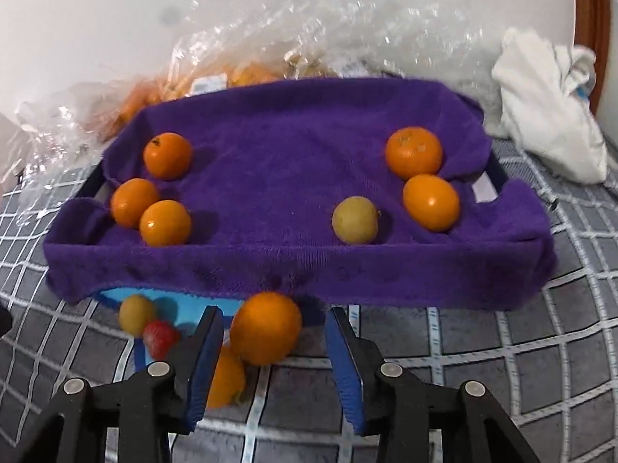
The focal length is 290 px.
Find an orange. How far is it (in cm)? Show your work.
Location: (266, 327)
Edge pixels: (234, 316), (296, 340)
Apparent span = sqrt((296 - 234)^2 + (340 - 316)^2) = 66 px
True span: about 2.9 cm
Depth = focal length * true span / apparent span = 290 * 2.9 / 66 = 12.7 cm
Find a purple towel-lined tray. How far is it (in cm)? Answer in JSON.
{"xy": [279, 152], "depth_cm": 23.3}
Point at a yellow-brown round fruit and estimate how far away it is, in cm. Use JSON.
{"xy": [355, 216], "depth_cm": 15.0}
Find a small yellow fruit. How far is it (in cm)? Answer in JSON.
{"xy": [137, 310], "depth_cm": 14.7}
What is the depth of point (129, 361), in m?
0.14
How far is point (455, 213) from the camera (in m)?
0.14
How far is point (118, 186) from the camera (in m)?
0.23
